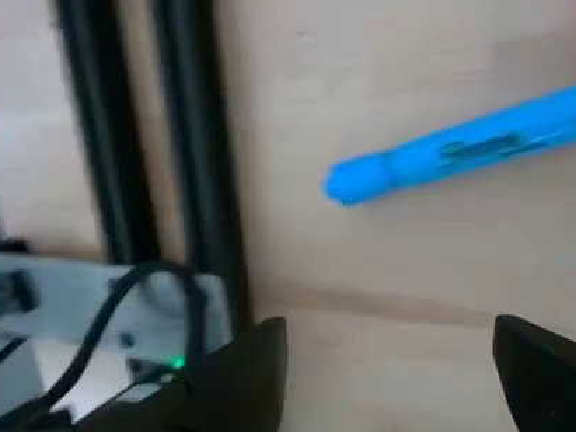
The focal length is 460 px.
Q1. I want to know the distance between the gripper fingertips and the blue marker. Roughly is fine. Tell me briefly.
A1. Estimated at 0.08 m.

